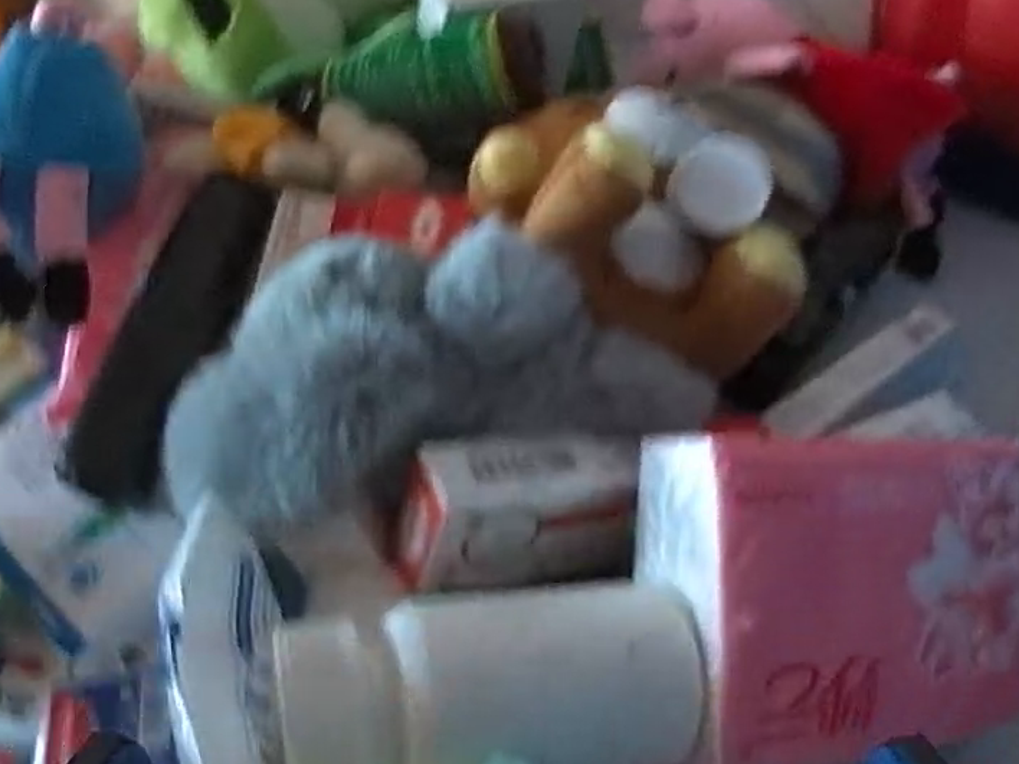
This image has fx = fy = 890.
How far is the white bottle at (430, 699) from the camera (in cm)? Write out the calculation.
Physical span ≈ 10.3 cm
Opposite edges: (280, 722), (702, 660)
Apparent span = √((702 - 280)² + (722 - 660)²) = 427 px
Depth = focal length · physical span / apparent span = 890 · 10.3 / 427 = 21.5 cm
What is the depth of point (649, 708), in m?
0.212
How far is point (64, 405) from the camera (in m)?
0.313
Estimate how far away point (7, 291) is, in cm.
29.9
